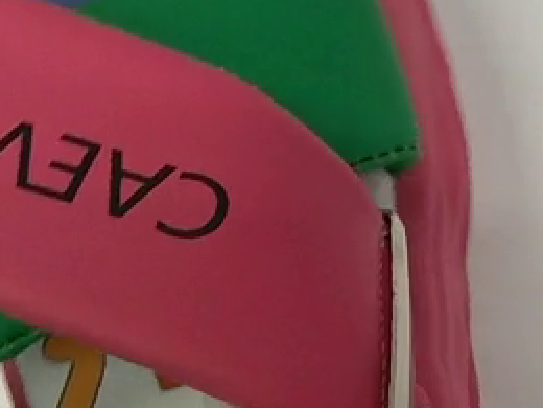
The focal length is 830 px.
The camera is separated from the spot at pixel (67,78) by 0.117 meters.
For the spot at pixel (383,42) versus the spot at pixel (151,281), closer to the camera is the spot at pixel (151,281).
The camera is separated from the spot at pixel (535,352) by 0.215 meters.
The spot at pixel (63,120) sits 0.114 meters from the camera.
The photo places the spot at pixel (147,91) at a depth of 0.115 meters.
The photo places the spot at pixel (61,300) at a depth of 0.104 meters.
